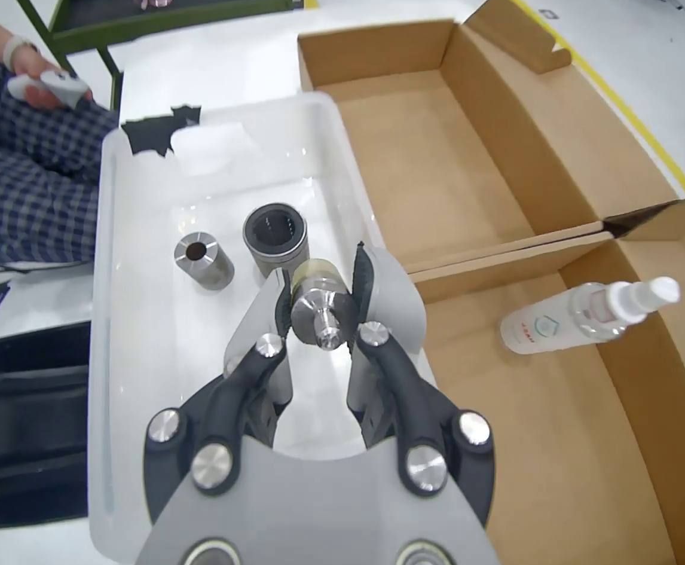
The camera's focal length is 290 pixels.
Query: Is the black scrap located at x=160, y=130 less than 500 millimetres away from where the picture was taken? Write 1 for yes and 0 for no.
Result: 1
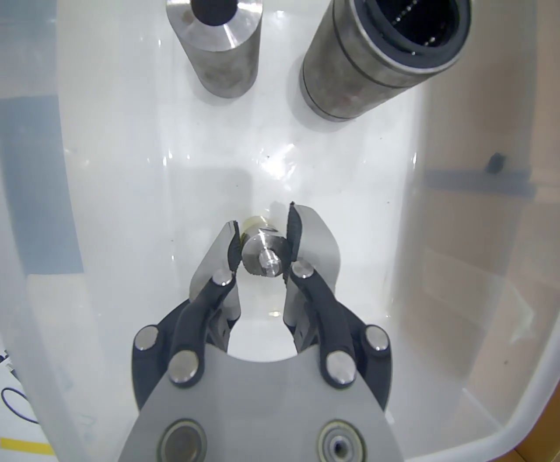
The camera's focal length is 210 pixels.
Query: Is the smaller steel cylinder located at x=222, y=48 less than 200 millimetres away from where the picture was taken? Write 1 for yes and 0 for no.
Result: 1
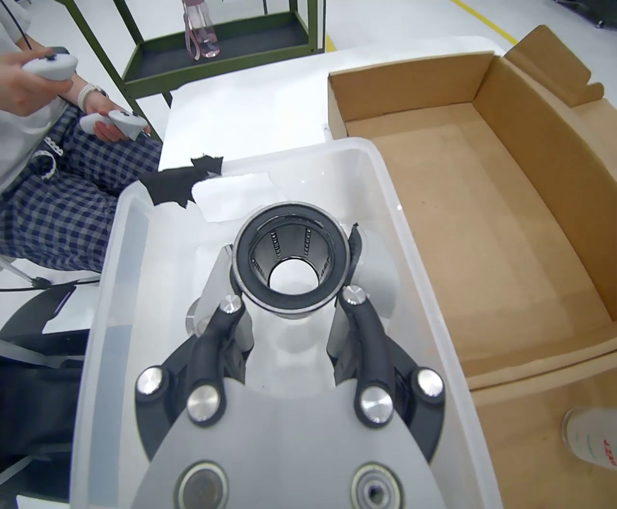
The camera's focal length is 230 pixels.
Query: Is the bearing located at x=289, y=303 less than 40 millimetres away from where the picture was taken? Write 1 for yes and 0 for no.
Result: 0
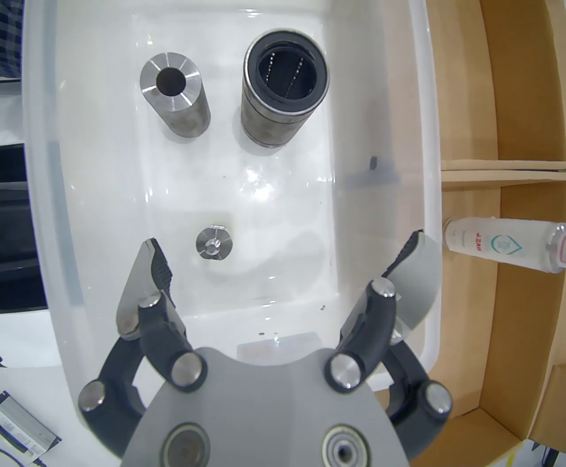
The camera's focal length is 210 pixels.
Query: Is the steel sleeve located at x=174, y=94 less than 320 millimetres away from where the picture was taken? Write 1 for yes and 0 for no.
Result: 1
